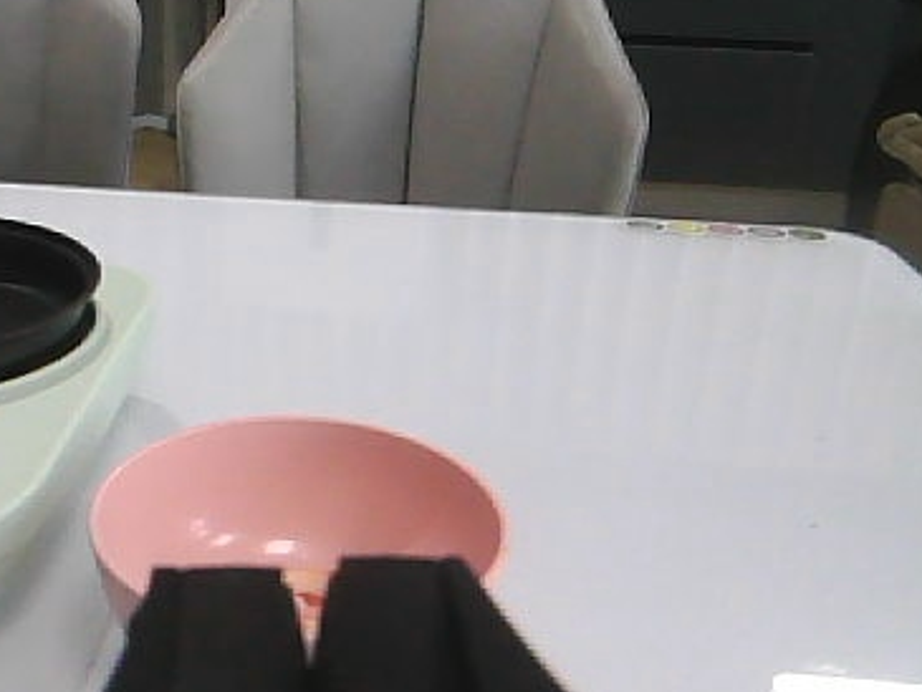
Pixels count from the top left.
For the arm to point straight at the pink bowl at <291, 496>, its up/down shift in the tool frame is 14 cm down.
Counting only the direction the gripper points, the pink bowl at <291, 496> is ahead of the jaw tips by 29 cm.
